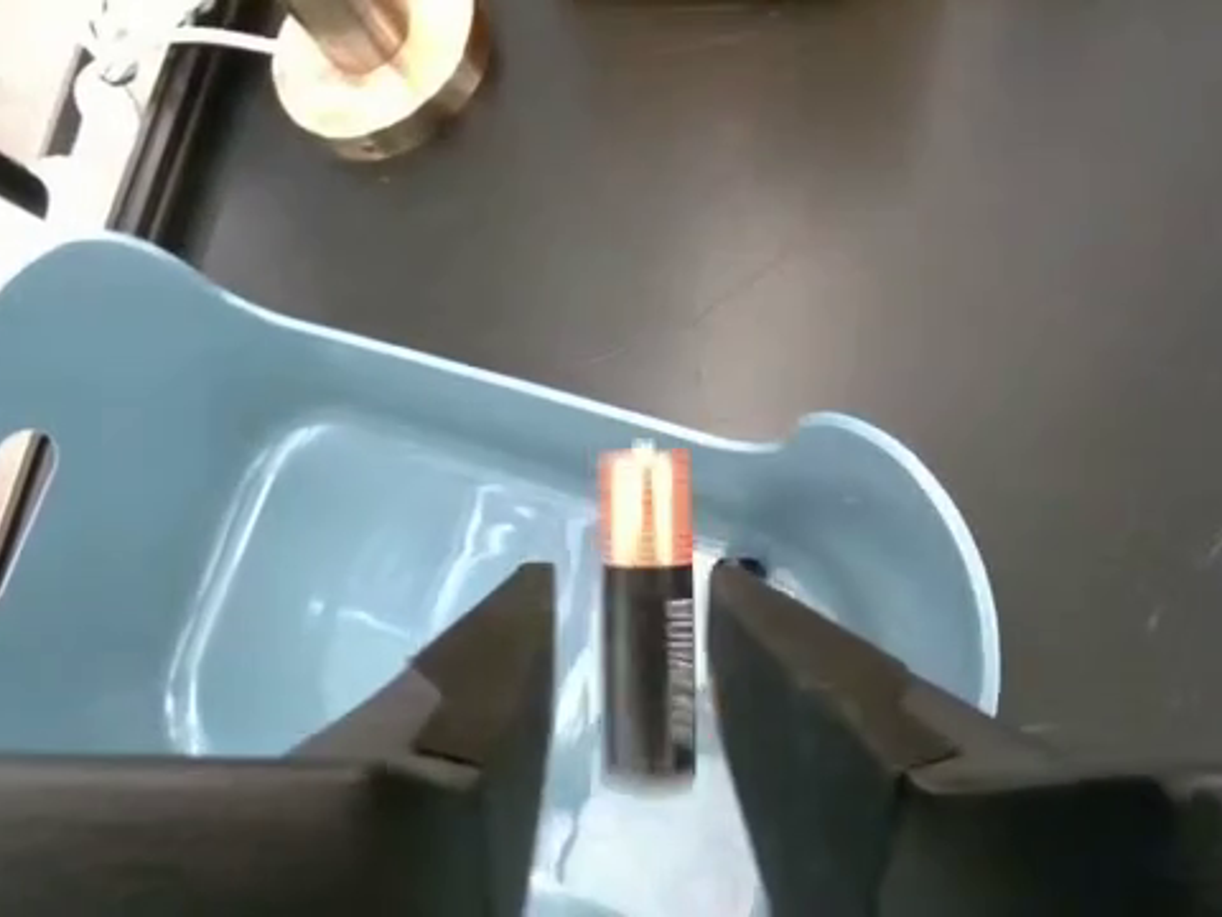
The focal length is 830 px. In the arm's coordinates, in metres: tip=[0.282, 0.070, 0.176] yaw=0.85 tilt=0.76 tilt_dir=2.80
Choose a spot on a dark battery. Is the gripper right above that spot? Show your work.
Dark battery: at (645, 668)
Going straight down, the gripper lands at: (633, 611)
Gap right in the image: about 0.002 m
Gap up in the image: about -0.008 m
Image right, in the arm's axes = (cos(yaw), sin(yaw)) = (cos(0.85), sin(0.85)) = (0.660, 0.751)
Image up, in the arm's axes = (-sin(yaw), cos(yaw)) = (-0.751, 0.660)
Move = gap right * image right + gap up * image up = 0.002 * (0.660, 0.751) + (-0.008) * (-0.751, 0.660) = (0.007, -0.004) m
Target = tip + move = (0.282, 0.070) + (0.007, -0.004) = (0.289, 0.066) m
Length of the move = sqrt(0.007^2 + (-0.004)^2) = 0.008 m
Lined up (within 0.02 m)? 0.008 < 0.02, so yes
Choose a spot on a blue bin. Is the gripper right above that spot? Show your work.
Blue bin: at (322, 561)
Going straight down, the gripper lands at: (633, 611)
Gap right in the image: about -0.173 m
Gap up in the image: about 0.058 m
Image right, in the arm's axes = (cos(yaw), sin(yaw)) = (cos(0.85), sin(0.85)) = (0.660, 0.751)
Image up, in the arm's axes = (-sin(yaw), cos(yaw)) = (-0.751, 0.660)
Move = gap right * image right + gap up * image up = -0.173 * (0.660, 0.751) + 0.058 * (-0.751, 0.660) = (-0.158, -0.092) m
Target = tip + move = (0.282, 0.070) + (-0.158, -0.092) = (0.124, -0.022) m
Length of the move = sqrt((-0.158)^2 + (-0.092)^2) = 0.183 m
Lined up (within 0.02 m)? 0.183 >= 0.02, so no
